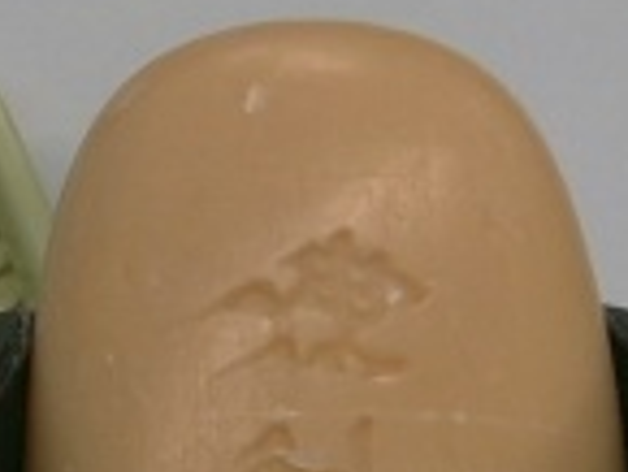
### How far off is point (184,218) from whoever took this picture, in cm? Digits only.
8

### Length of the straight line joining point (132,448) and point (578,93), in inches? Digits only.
8

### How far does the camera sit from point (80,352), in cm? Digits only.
8

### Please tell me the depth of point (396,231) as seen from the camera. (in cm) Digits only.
8

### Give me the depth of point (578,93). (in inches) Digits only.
10

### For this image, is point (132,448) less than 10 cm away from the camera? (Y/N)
Y

